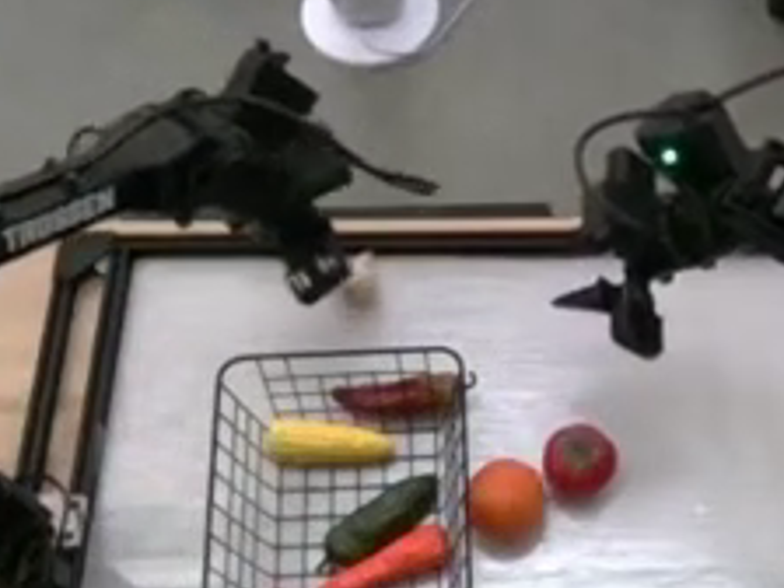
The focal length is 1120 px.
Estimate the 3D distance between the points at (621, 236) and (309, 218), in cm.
29.2
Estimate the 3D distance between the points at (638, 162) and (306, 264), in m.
0.302
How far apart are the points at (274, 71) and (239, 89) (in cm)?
3.1
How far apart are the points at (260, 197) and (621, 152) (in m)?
0.307
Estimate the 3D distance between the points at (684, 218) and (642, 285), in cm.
7.0
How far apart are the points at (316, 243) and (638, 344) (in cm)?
29.4
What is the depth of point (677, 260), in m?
0.912
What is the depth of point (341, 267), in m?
0.965
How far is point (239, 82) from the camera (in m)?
0.868
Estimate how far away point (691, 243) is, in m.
0.896
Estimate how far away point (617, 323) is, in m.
0.903
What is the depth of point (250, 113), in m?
0.877
